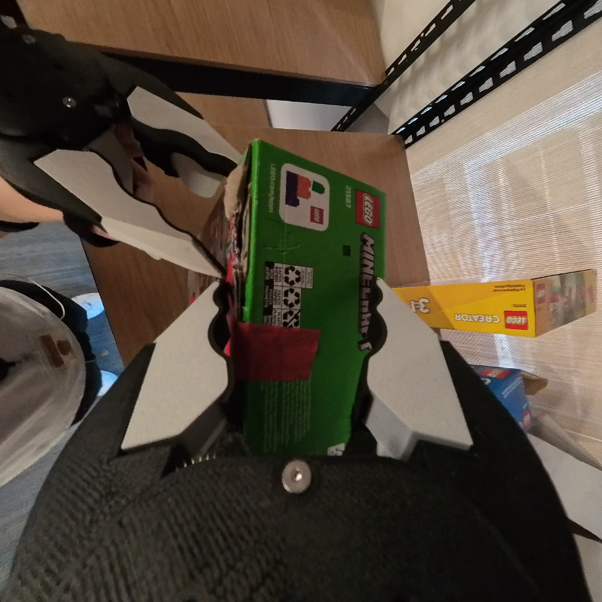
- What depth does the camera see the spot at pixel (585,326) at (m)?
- Approx. 0.401m
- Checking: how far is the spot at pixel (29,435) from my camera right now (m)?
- Approx. 0.346m
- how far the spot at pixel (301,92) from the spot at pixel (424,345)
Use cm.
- Approx. 57.4cm
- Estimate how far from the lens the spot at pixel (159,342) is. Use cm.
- Approx. 8.9cm
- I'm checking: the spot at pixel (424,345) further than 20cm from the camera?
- No
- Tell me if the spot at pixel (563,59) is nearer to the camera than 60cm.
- Yes
